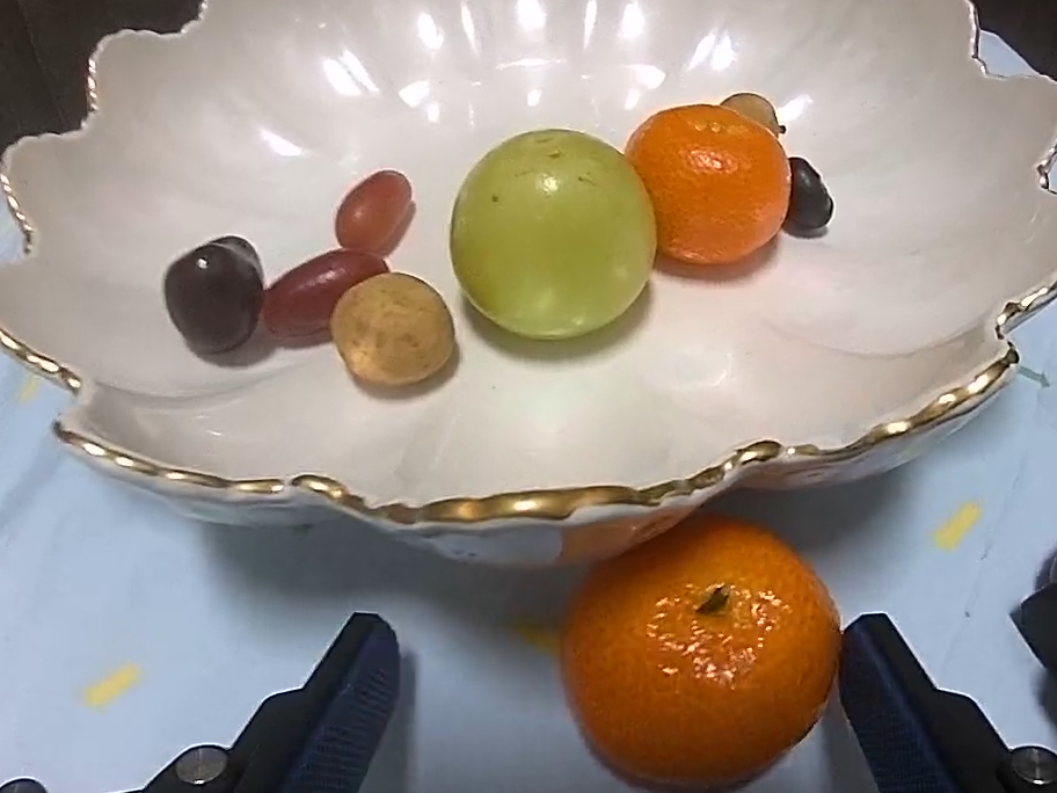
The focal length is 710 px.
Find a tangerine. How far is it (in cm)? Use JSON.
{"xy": [701, 645], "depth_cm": 10.2}
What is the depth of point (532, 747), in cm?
12.4
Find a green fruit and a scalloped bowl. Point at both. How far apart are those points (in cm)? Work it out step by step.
Green fruit: pixel (554, 216), depth ≈ 14.4 cm
Scalloped bowl: pixel (412, 49), depth ≈ 23.6 cm
Gap in the image plane ≈ 12.2 cm
Depth gap = 23.6 - 14.4 = 9.2 cm
Distance = √(gap in the image plane² + depth gap²) = √(12.2² + 9.2²) = 15.3 cm
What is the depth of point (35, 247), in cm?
12.1
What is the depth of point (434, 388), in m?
0.163
